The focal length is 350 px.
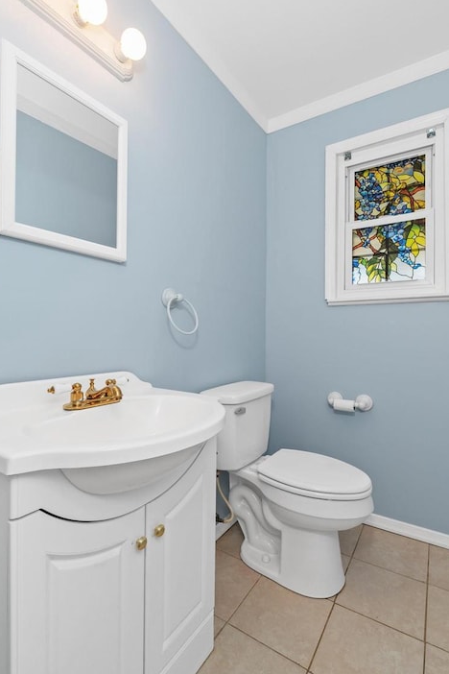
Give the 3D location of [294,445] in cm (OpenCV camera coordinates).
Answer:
(42, 64, 208)

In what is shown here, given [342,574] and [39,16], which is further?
[342,574]

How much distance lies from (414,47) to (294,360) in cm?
169

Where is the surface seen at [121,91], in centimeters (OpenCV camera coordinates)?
(-37, -89, 122)

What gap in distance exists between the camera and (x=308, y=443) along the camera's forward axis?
2.03 m

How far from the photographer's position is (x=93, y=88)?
44.4 inches

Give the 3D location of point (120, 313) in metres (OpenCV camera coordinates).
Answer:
(-0.37, -0.09, 1.25)

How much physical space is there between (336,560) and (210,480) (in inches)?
28.7

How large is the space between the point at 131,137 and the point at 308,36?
3.41ft

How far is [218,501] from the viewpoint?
1.82 meters

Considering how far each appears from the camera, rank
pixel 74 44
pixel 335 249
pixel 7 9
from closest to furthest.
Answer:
pixel 7 9, pixel 74 44, pixel 335 249

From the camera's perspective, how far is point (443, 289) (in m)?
1.63

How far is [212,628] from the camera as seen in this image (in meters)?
1.16

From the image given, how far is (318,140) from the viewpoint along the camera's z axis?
1.98 meters

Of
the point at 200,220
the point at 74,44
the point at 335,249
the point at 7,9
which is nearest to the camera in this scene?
the point at 7,9

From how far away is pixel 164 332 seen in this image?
56.6 inches

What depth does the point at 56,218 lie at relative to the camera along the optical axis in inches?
40.9

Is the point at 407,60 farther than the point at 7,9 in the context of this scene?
Yes

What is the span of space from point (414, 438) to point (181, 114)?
1886mm

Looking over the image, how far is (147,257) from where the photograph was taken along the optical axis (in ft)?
4.42

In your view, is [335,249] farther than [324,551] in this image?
Yes

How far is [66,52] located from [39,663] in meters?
1.53

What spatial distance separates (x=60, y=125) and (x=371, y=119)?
1.60 meters
